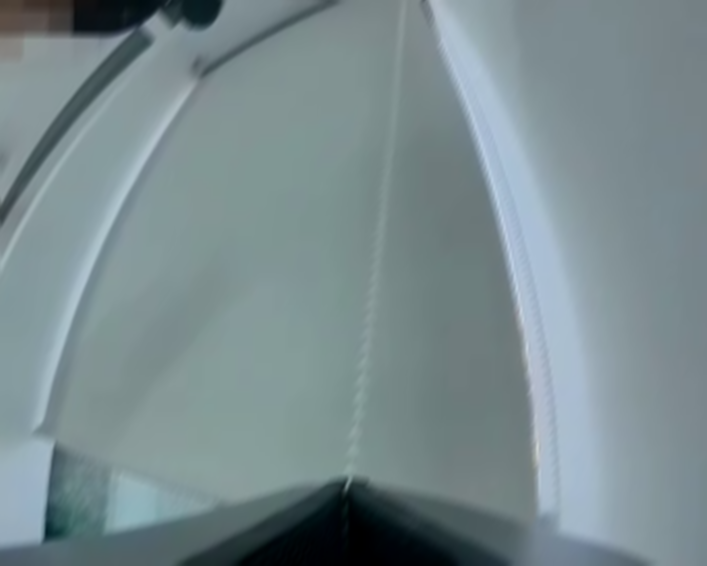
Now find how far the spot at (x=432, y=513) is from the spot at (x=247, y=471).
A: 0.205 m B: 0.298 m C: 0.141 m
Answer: A: 0.205 m
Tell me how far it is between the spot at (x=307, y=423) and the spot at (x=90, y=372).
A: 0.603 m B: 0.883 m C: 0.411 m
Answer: C: 0.411 m
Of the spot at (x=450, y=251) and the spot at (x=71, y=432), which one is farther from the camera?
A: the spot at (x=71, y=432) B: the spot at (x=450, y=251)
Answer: A: the spot at (x=71, y=432)
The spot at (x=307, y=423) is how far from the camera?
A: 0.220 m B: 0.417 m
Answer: A: 0.220 m
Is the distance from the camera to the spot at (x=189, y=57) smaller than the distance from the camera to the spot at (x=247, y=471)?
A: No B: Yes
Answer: A: No
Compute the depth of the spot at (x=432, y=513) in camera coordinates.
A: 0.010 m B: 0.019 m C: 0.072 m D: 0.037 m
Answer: C: 0.072 m
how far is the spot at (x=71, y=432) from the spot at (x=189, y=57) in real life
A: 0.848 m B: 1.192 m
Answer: B: 1.192 m
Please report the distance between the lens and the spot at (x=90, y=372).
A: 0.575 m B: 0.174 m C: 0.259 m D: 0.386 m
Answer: D: 0.386 m
